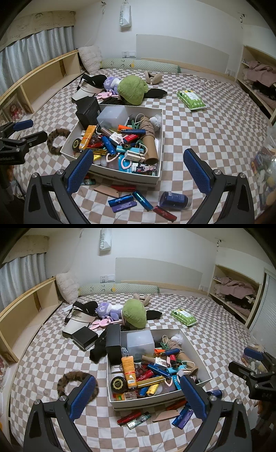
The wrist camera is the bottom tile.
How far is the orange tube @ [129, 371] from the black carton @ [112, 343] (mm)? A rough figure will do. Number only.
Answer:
90
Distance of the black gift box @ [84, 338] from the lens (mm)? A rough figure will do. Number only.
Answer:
462
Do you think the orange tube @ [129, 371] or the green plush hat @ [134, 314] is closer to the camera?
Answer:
orange tube
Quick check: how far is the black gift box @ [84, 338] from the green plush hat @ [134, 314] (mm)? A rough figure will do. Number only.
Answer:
271
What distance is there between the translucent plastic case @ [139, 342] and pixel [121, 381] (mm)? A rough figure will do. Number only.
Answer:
148
